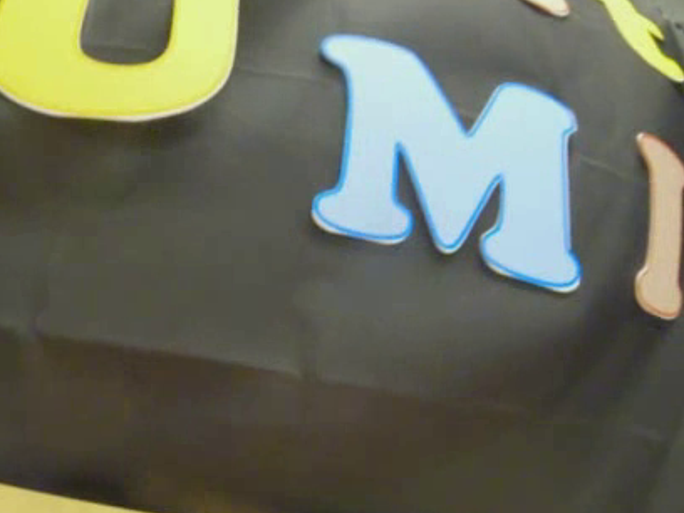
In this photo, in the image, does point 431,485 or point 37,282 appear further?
point 431,485

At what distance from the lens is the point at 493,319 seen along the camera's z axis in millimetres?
700

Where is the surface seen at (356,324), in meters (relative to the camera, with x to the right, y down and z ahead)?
(0.017, 0.088, 0.635)

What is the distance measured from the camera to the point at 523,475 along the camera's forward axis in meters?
0.68

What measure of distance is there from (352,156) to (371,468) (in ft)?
1.39

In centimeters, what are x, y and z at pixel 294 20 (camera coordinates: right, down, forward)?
(-1.8, -36.0, 67.4)

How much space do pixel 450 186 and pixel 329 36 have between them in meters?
0.26

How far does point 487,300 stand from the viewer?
0.70 meters

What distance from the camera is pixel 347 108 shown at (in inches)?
26.49

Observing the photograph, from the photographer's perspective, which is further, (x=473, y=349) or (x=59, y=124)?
(x=473, y=349)

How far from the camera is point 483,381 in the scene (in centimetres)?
68.1

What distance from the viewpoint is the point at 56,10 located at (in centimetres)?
58.4

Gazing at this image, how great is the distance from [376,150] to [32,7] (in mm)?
479

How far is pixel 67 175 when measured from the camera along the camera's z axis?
55.4 centimetres

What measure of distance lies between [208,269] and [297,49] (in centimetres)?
35.3

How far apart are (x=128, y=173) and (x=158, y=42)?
0.710ft

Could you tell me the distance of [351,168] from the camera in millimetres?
661

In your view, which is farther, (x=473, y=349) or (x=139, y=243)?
(x=473, y=349)

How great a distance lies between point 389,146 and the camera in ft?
2.23

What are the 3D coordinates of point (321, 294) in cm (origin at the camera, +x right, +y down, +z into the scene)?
(-2.5, 4.9, 62.7)

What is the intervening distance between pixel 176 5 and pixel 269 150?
0.26m
